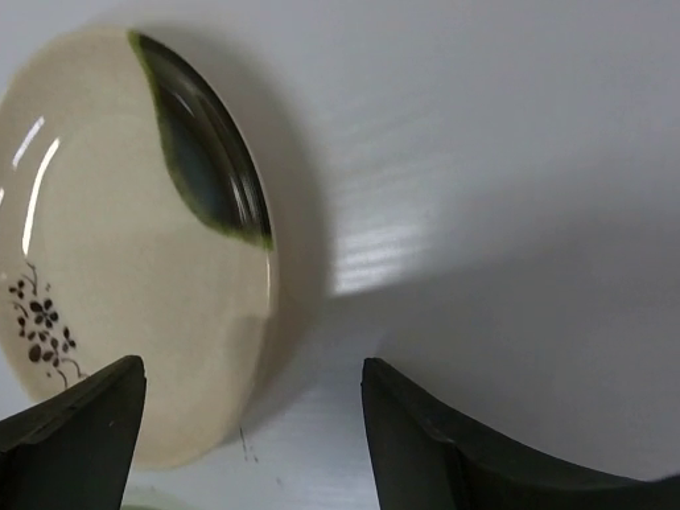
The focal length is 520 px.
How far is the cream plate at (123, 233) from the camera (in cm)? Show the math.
True span ≈ 15.0 cm
Opposite edges: (70, 35), (177, 464)
Span in pixels = sqrt((177 - 70)^2 + (464 - 35)^2) = 442 px
Distance from the camera = focal length * true span / span in pixels = 520 * 15.0 / 442 = 17.6 cm
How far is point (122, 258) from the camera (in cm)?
19.4
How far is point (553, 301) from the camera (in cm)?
12.2
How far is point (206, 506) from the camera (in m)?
0.196
